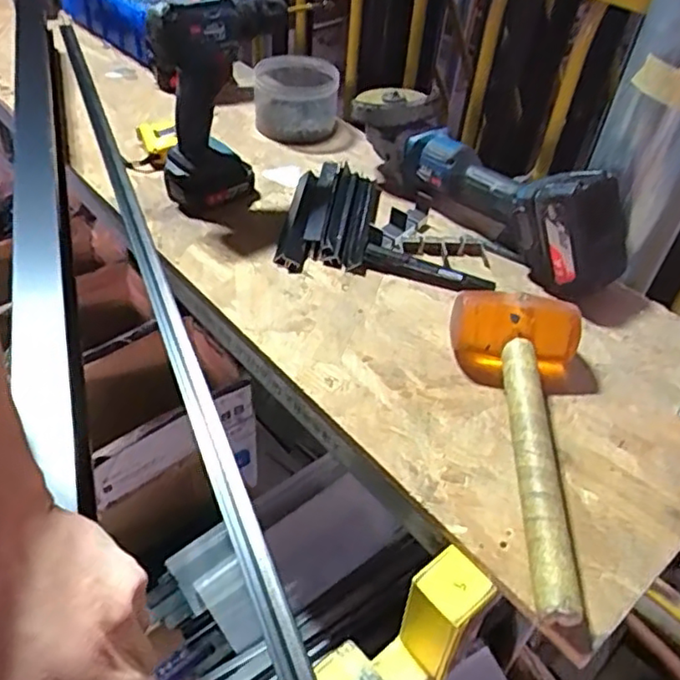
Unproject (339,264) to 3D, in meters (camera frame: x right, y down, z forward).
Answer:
(0.000, -0.080, 0.678)

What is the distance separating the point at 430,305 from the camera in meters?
0.650

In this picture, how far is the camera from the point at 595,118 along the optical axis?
3.027 ft

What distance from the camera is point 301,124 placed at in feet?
2.905

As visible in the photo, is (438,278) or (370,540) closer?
(438,278)

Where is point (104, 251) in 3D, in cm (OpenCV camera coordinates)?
(-52.2, -19.6, 141.5)

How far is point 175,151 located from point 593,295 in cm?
47.9

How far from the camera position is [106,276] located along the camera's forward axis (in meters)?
1.360

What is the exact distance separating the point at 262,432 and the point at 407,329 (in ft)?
1.653

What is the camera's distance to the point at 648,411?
1.834 feet

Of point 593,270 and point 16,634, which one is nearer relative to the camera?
point 16,634

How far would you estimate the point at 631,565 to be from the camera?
1.477 ft

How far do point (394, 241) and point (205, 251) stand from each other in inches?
8.21

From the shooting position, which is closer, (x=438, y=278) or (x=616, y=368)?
(x=616, y=368)

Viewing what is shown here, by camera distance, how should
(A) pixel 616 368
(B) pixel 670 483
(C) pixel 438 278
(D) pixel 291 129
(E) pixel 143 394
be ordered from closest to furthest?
(B) pixel 670 483 → (A) pixel 616 368 → (C) pixel 438 278 → (D) pixel 291 129 → (E) pixel 143 394

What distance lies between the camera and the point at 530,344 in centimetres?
54.4

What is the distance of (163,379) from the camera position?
3.754 ft

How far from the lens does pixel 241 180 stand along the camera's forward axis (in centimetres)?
75.9

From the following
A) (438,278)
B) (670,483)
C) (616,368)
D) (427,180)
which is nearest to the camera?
(670,483)

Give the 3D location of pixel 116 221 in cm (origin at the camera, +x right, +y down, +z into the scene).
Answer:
(-26.5, -14.0, 75.5)

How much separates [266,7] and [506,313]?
429mm

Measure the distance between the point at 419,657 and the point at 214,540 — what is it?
448mm

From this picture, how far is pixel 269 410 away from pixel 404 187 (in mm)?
466
